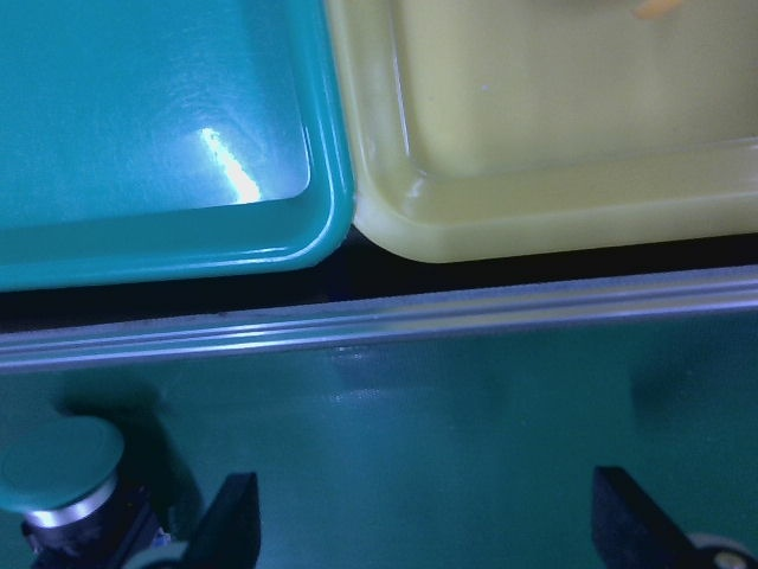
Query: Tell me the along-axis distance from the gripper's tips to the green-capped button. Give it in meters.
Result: 0.037m
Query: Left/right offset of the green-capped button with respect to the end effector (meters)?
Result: Left: 0.126m
